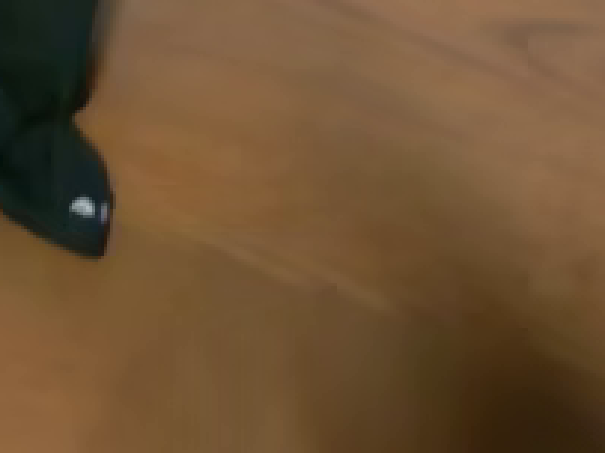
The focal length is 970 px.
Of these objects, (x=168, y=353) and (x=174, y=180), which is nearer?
(x=168, y=353)

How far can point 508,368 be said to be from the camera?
564 millimetres

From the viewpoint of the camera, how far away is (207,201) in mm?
617

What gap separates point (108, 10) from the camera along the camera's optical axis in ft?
2.30

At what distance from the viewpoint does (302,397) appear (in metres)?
0.55

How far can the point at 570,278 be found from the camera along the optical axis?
59.9 centimetres

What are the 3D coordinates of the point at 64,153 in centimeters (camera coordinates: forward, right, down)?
(60.1, -14.4, -4.3)

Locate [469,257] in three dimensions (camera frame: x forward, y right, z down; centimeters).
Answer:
(60.3, 10.5, 2.0)

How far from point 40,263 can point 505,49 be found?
1.173ft

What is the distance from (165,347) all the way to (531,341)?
21.7 cm

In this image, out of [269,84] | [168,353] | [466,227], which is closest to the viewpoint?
[168,353]

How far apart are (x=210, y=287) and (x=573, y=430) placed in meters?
0.23

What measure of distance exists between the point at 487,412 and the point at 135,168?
26.8 cm

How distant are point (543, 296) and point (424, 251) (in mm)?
78

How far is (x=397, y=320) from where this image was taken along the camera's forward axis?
57.7 cm

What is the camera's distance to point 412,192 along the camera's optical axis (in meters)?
0.63

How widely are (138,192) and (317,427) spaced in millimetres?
191

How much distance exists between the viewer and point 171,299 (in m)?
0.58

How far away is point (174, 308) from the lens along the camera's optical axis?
57.4cm

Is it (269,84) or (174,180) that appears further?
(269,84)

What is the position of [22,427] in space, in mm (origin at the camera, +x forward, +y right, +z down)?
(528, -152, 110)

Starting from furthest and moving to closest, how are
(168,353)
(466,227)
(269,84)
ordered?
(269,84)
(466,227)
(168,353)
